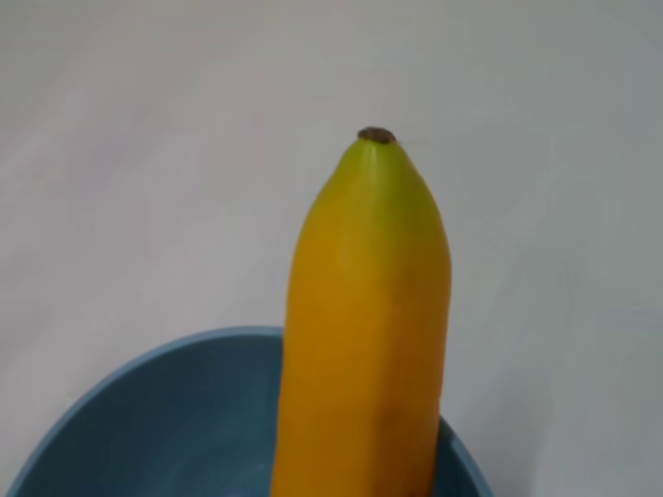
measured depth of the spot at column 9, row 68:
51.1 centimeters
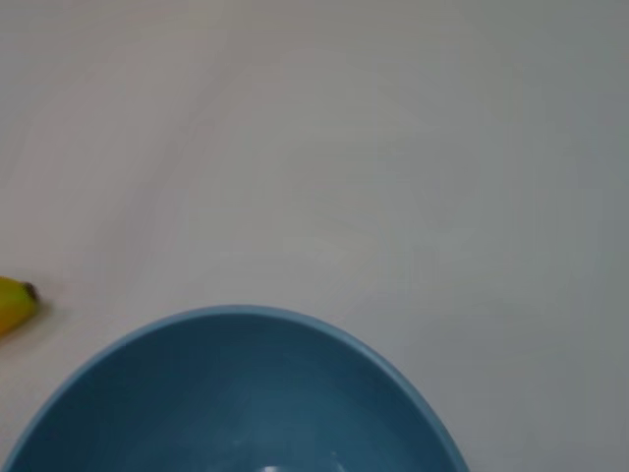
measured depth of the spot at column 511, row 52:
35.6 centimeters
